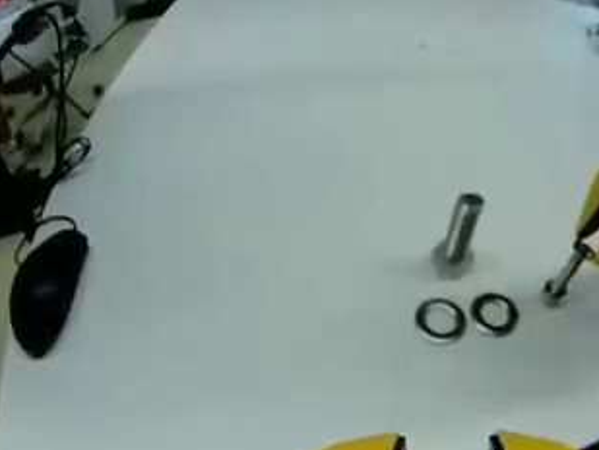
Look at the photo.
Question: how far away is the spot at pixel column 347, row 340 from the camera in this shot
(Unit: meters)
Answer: Approximately 0.268 meters.

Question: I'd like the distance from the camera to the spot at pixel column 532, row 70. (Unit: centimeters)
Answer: I'd say 55.9 centimeters.

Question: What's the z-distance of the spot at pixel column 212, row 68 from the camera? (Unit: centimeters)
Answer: Somewhere near 57.2 centimeters.

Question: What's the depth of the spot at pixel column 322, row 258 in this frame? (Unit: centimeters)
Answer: About 31.8 centimeters from the camera.

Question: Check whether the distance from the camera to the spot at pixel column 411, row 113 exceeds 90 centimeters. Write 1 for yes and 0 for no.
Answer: 0

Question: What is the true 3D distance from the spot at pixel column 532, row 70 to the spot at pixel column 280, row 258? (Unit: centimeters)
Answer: Close to 52.9 centimeters.

